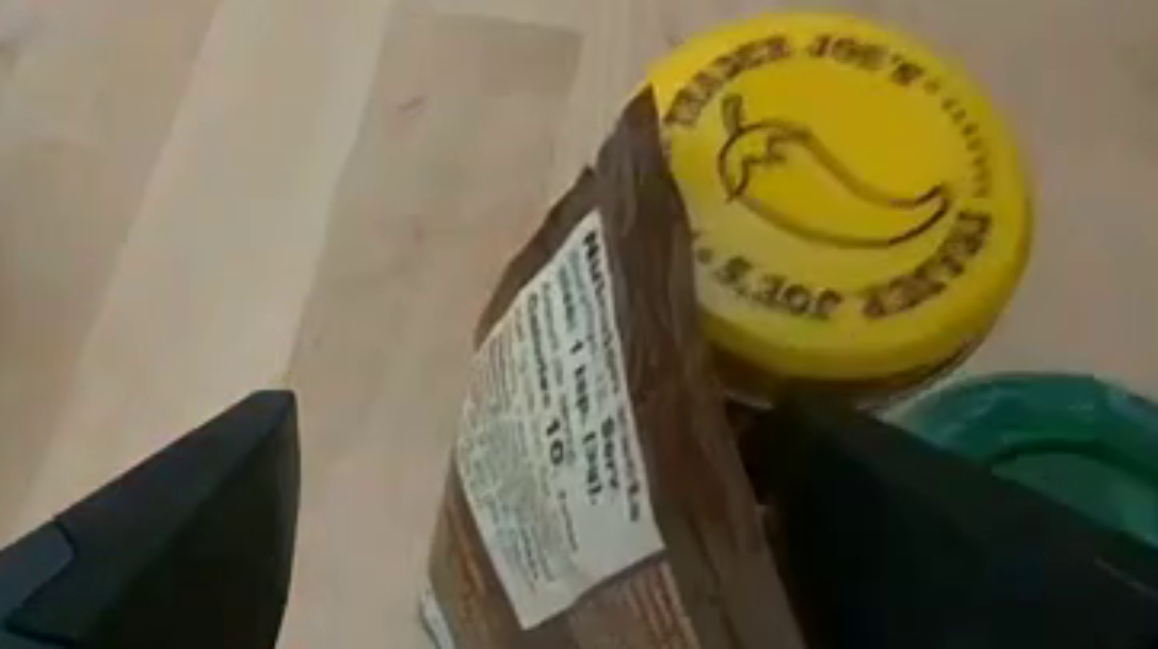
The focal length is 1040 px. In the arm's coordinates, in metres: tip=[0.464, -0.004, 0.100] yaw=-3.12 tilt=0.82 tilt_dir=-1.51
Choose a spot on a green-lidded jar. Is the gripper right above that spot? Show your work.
Green-lidded jar: pixel (1086, 471)
Spot straight below the gripper: (516, 614)
Offset right in the picture: about 0.055 m
Offset up in the picture: about -0.003 m
Picture right, in the arm's axes = (cos(yaw), sin(yaw)) = (cos(-3.12), sin(-3.12)) = (-1.000, -0.022)
Picture up, in the arm's axes = (-sin(yaw), cos(yaw)) = (0.022, -1.000)
Move = offset right * picture right + offset up * picture up = 0.055 * (-1.000, -0.022) + (-0.003) * (0.022, -1.000) = (-0.055, 0.002) m
Goal = tip + move = (0.464, -0.004) + (-0.055, 0.002) = (0.409, -0.002) m
Distance to move = sqrt((-0.055)^2 + 0.002^2) = 0.055 m
Lined up (within 0.02 m)? 0.055 >= 0.02, so no
